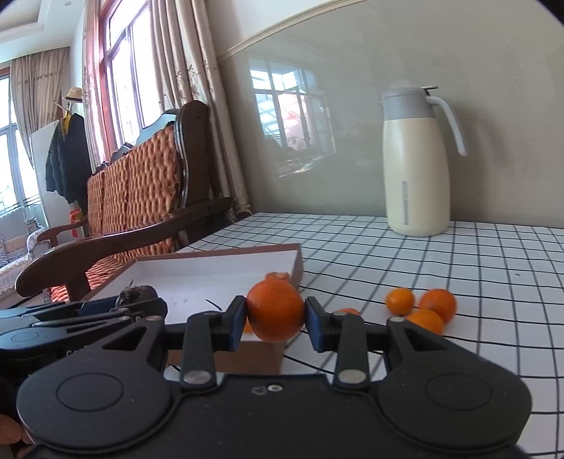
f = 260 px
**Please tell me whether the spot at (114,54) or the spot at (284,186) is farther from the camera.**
the spot at (114,54)

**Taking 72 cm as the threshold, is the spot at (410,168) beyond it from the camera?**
nope

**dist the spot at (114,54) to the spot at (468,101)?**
231.3 cm

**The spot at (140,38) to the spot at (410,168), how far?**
173.0 cm

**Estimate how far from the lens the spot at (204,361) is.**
6.4 cm

